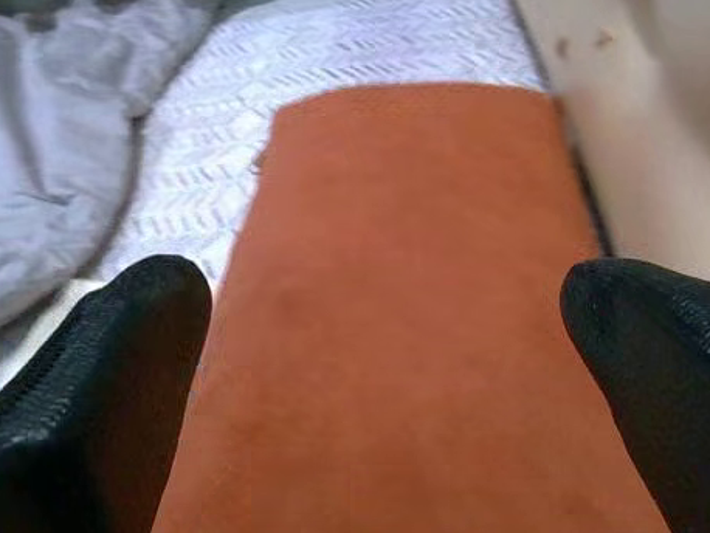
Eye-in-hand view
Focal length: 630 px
- Report the depth value at point <214, 397>.
- Point <214, 397> sits about 0.286 m away.
- Ranking point <231, 501> and point <68, 174> by distance from the camera, which comes out farther?
- Point <68, 174>, by depth.
- Which of point <151, 31> and point <165, 450> is the camera farther from?
- Point <151, 31> lies farther out.
- From the camera, how far is point <220, 177>?
- It's roughly 0.613 m from the lens.
